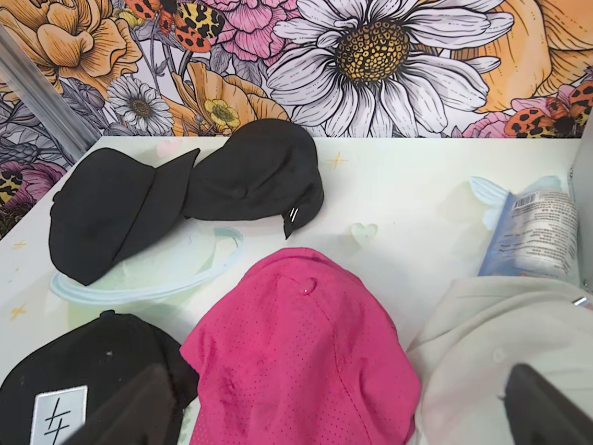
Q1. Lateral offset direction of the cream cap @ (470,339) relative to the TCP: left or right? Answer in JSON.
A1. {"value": "right"}

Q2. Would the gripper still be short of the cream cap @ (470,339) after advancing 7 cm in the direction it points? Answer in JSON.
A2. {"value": true}

